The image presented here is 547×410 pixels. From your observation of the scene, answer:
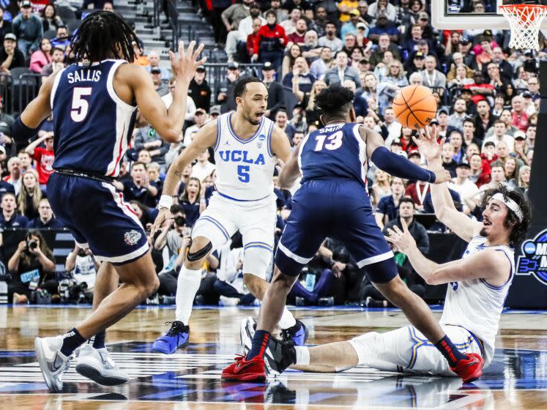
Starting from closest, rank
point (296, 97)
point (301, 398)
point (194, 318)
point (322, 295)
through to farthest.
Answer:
point (301, 398) → point (194, 318) → point (322, 295) → point (296, 97)

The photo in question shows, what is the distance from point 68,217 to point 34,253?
369 inches

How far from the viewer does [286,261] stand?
23.2ft

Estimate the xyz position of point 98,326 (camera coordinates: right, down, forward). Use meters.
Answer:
(-1.16, 0.80, 6.62)

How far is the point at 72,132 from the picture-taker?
670 cm

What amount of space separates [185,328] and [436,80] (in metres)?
12.0

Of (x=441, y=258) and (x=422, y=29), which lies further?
(x=422, y=29)

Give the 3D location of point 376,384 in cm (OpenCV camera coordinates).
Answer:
(71, 124, 687)

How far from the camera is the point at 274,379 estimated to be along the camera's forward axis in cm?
713

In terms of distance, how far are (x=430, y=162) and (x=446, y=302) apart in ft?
3.44

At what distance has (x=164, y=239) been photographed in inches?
603

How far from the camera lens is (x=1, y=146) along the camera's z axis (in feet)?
56.8

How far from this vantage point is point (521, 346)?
929 centimetres

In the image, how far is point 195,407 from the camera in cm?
592

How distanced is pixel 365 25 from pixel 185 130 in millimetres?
5176

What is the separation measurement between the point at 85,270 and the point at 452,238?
18.5 feet

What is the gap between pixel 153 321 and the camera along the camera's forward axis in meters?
12.3

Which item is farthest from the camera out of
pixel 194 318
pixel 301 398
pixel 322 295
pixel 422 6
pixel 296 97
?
pixel 422 6

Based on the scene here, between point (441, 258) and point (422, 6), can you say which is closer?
point (441, 258)

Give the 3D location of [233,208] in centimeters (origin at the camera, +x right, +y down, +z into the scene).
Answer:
(-37, 3, 926)

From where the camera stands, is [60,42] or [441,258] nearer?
[441,258]

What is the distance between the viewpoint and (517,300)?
13.6 meters

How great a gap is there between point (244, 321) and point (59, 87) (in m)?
2.39
